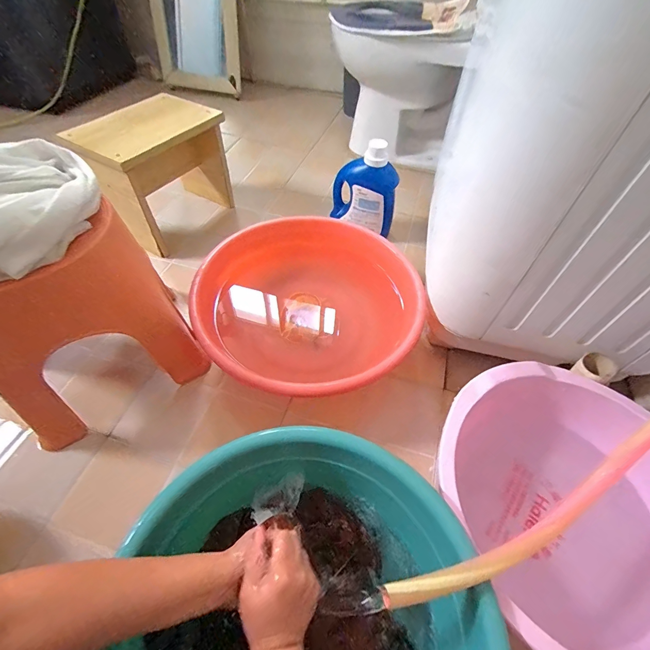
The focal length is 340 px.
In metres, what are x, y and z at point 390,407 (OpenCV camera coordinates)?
(0.149, 0.187, 0.771)

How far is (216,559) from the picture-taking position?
380 millimetres

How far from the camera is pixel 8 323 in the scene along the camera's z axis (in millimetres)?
473

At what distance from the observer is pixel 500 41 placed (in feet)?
1.651

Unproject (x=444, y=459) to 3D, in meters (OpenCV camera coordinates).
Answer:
(0.168, 0.189, 0.476)

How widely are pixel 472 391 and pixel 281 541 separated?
352 mm

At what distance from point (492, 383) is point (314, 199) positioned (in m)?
0.919

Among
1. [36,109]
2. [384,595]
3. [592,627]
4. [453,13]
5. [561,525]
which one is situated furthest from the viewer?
[36,109]

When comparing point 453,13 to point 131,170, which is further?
point 453,13

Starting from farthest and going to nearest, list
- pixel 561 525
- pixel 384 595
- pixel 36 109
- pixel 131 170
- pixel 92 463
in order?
pixel 36 109, pixel 131 170, pixel 92 463, pixel 561 525, pixel 384 595

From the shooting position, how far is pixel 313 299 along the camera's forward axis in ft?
2.714

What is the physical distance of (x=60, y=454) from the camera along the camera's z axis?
62.1cm

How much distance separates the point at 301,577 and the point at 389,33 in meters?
1.380

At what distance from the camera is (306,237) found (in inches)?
31.85

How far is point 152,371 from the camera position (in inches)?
28.07

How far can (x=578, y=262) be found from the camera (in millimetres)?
482

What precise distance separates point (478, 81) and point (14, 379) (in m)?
0.908

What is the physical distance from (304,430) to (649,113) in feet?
1.722

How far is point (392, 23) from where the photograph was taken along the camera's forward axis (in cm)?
104.0

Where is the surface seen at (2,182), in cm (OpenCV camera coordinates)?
(-39.7, -17.5, 41.6)

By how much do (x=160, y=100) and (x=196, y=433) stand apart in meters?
0.857

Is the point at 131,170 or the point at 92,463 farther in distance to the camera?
the point at 131,170
